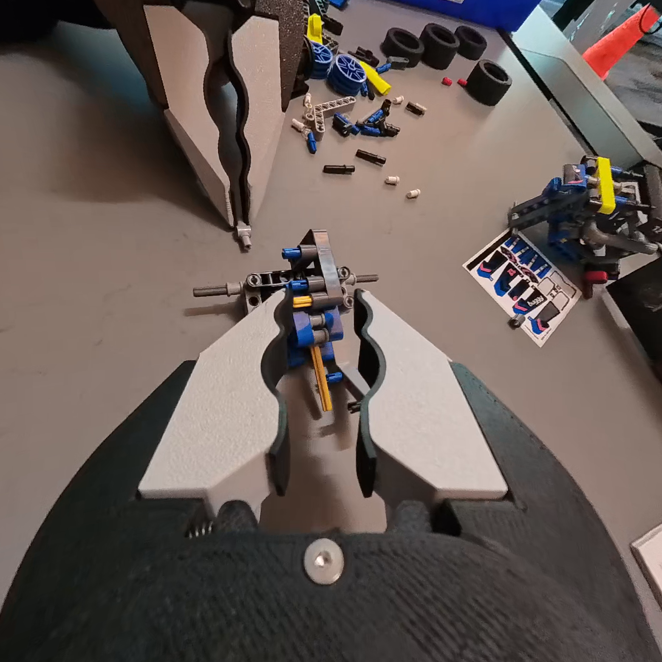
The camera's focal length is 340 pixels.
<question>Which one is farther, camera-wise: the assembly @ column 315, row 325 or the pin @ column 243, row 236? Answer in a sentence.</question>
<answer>Of the assembly @ column 315, row 325 and the pin @ column 243, row 236, the one with the larger depth is the pin.</answer>
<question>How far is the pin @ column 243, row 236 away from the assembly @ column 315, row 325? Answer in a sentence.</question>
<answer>Measured point to point, the pin @ column 243, row 236 and the assembly @ column 315, row 325 are 0.077 meters apart.</answer>
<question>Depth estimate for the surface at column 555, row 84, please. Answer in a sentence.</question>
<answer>The estimated depth of the surface at column 555, row 84 from the camera is 0.460 meters.</answer>
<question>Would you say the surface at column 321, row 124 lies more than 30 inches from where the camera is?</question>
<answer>Nope.</answer>
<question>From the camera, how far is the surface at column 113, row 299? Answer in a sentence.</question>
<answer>From where the picture was taken, the surface at column 113, row 299 is about 0.166 meters away.</answer>
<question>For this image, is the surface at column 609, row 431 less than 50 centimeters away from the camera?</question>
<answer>Yep.</answer>
